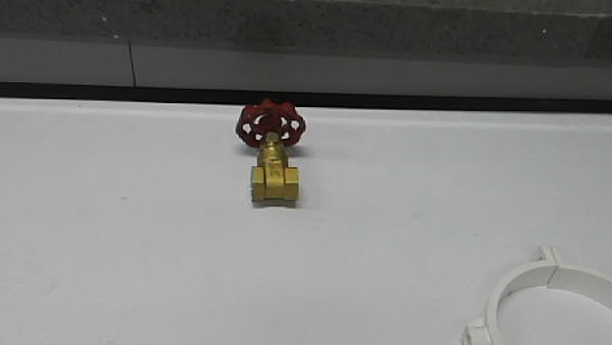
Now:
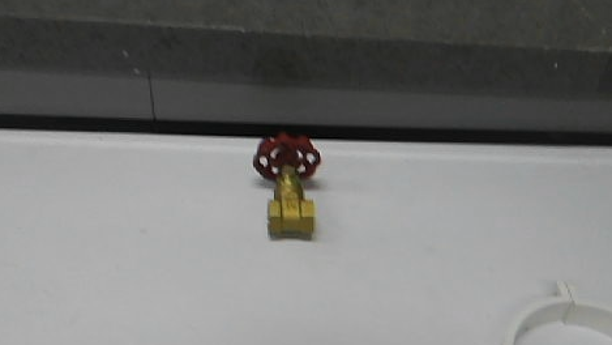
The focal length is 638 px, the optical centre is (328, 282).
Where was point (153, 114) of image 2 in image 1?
[133, 81]
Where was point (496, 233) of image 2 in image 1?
[482, 199]
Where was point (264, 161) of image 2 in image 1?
[247, 128]
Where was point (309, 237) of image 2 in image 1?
[294, 204]
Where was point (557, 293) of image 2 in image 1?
[542, 258]
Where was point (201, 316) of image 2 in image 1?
[184, 283]
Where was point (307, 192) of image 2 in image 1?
[291, 159]
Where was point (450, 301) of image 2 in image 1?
[435, 266]
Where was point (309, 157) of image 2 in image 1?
[294, 124]
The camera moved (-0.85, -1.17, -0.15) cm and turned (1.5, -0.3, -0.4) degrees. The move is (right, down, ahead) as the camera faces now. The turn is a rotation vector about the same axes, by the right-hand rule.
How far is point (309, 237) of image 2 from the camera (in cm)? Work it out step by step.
Same point in image 1: (294, 204)
Lens distortion: small
Corrected for the turn = (294, 204) rotated by (-1.5, 0.3, 0.4) degrees = (298, 221)
Disparity in y = 221 - 237 = -16 px
Pixels from centre = 221 - 282 = -61 px
Depth = (focal length * move down - pixels from centre * move ahead) / disparity = (638 * (-1.17) - (-61) * (-0.15)) / (-16) = (-746.46 - 9.15) / (-16) = -755.61 / (-16) = 47.2 cm
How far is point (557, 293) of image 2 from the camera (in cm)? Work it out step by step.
Same point in image 1: (542, 258)
Lens distortion: small
Corrected for the turn = (542, 258) rotated by (-1.5, 0.3, 0.4) degrees = (546, 276)
Disparity in y = 276 - 293 = -17 px
Pixels from centre = 276 - 282 = -6 px
Depth = (focal length * move down - pixels from centre * move ahead) / disparity = (638 * (-1.17) - (-6) * (-0.15)) / (-17) = (-746.46 - 0.9) / (-17) = -747.36 / (-17) = 44.0 cm
